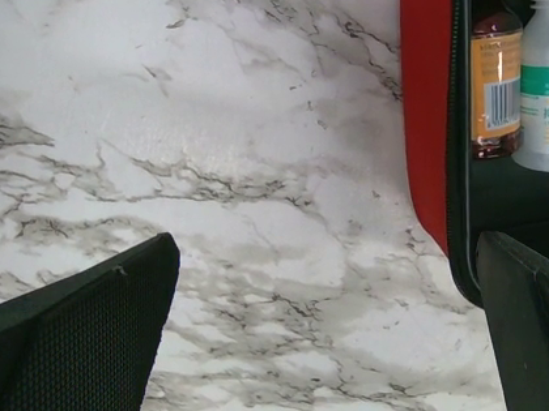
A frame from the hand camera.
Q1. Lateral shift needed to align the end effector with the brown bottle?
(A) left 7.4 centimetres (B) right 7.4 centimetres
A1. B

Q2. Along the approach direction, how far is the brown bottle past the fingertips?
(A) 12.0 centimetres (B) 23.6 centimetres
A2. A

